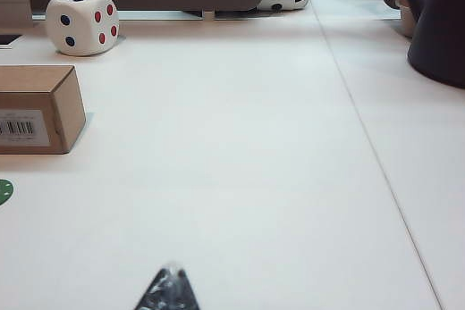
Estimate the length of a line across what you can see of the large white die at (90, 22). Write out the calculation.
Actual span ≈ 10.6 cm
Opposite edges: (46, 22), (118, 22)
Span in the image = 118 - 46 = 72 px
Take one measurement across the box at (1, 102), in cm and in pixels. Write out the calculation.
Actual span ≈ 8.8 cm
Opposite edges: (1, 66), (1, 152)
Span in the image = 152 - 66 = 86 px
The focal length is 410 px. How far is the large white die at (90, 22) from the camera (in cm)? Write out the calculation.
Depth = focal length * actual span / span in the image = 410 * 10.6 / 72 = 60.4 cm
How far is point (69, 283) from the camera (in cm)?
26.9
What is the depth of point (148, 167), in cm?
37.5
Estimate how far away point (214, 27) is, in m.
0.73
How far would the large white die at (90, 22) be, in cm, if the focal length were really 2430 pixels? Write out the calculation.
Depth = focal length * actual span / span in the image = 2430 * 10.6 / 72 = 357.8 cm
